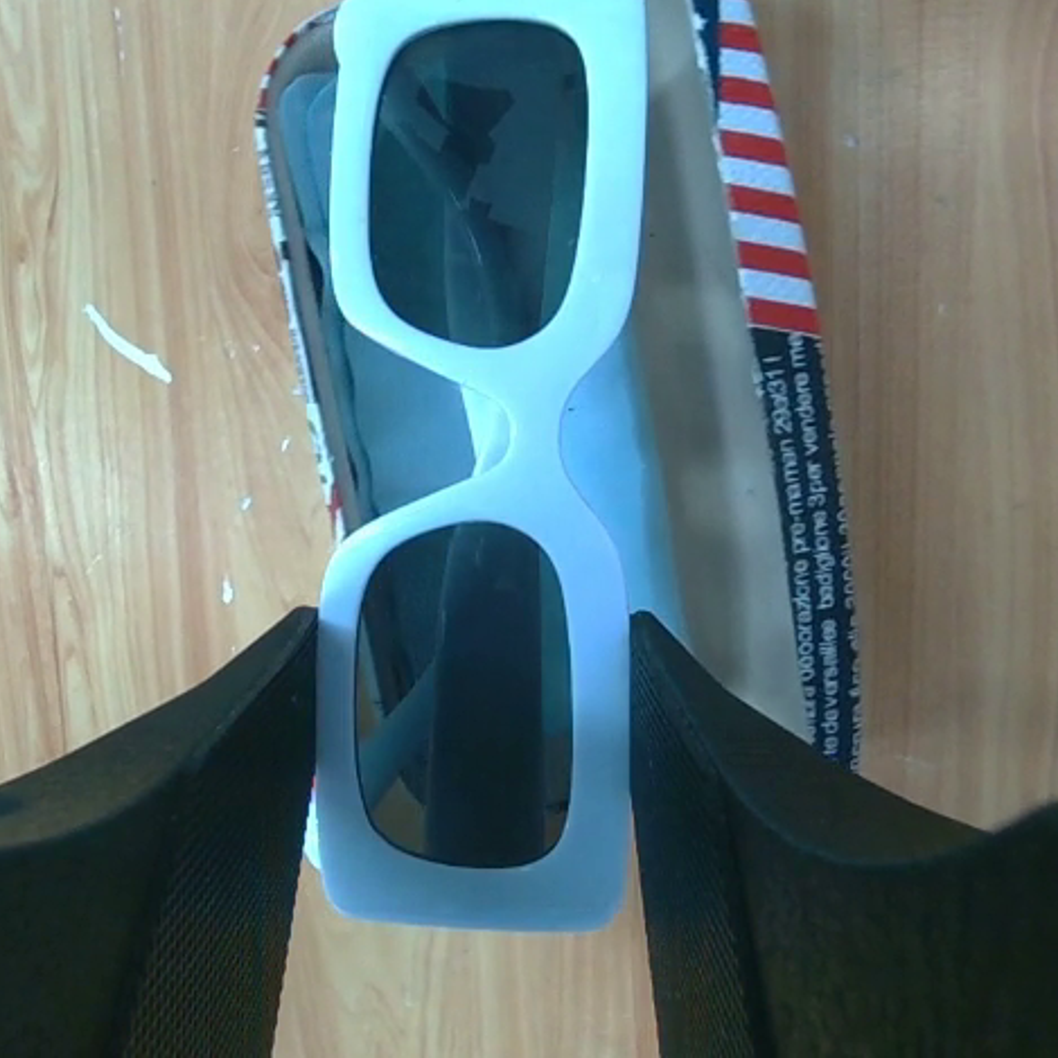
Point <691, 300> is 53 millimeters above the table.
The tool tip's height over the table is 72 millimeters.
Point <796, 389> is 51 millimeters above the table.
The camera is 200 millimeters above the table.
